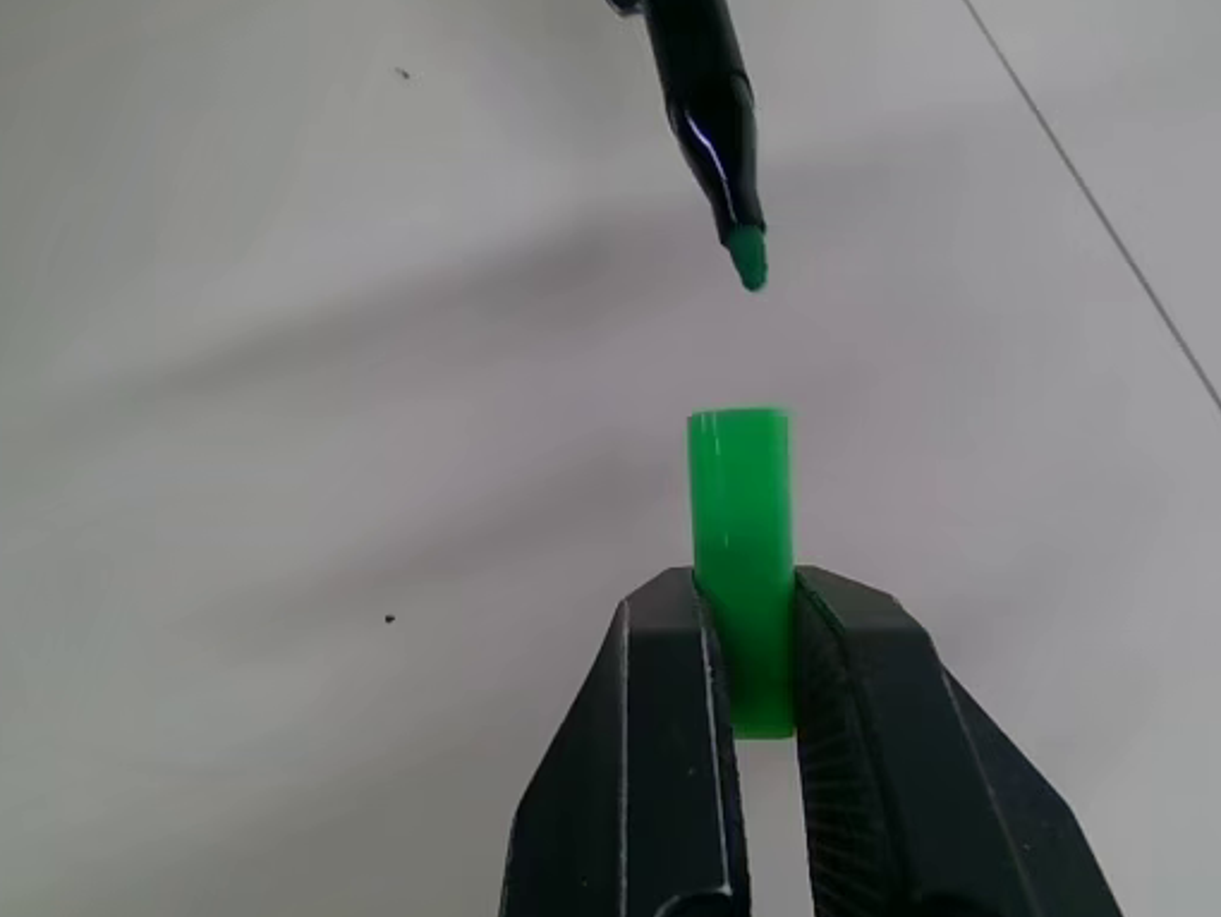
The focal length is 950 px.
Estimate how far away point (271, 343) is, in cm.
19.4
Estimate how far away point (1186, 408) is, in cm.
27.1
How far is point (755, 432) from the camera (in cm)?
9.6
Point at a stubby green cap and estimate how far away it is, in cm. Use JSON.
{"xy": [743, 544], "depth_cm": 9.4}
